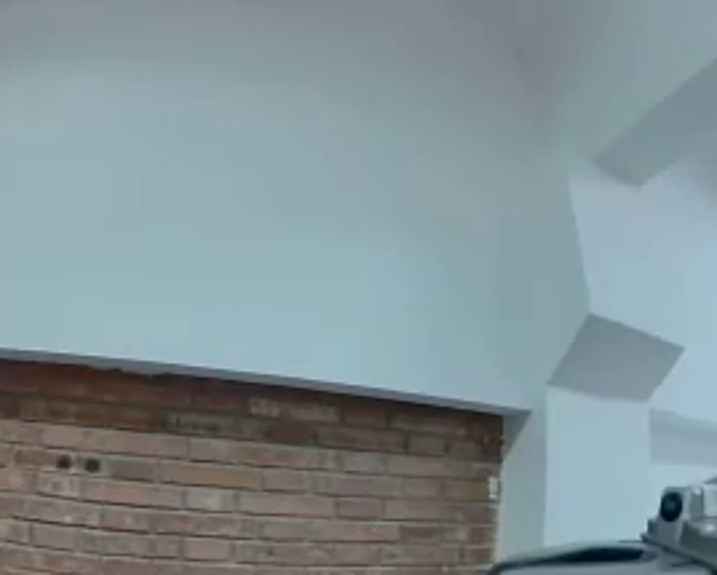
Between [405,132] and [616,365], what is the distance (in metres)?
0.889

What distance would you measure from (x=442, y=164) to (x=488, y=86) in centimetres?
51.7

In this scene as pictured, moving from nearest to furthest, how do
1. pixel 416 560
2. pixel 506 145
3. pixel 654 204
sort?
pixel 416 560 < pixel 654 204 < pixel 506 145

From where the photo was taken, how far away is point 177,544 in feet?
2.400

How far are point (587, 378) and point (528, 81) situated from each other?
1.210 metres

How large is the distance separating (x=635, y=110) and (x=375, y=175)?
0.730 meters

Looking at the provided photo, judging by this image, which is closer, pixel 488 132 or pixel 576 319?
pixel 576 319

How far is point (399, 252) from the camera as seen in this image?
105.2 centimetres

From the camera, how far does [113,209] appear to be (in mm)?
904

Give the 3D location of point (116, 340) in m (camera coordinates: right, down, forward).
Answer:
(-0.503, 0.085, 0.776)

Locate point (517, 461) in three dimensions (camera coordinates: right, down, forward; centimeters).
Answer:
(43.5, 44.5, 96.5)

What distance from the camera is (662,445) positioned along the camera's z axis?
117.5 centimetres

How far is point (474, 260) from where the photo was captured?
3.659 ft

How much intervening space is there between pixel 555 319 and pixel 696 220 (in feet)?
4.461

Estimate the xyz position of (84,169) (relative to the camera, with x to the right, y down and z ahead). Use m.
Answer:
(-0.660, -0.328, 0.932)

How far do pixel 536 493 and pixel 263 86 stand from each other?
1336 millimetres

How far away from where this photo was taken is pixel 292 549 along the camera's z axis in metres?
0.791

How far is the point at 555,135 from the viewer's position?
134.7cm

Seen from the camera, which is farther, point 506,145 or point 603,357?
point 506,145

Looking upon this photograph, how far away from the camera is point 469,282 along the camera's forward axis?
3.541 feet

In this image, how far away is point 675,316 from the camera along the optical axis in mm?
997

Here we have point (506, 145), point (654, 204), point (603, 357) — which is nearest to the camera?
point (603, 357)

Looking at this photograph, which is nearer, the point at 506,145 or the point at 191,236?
the point at 191,236
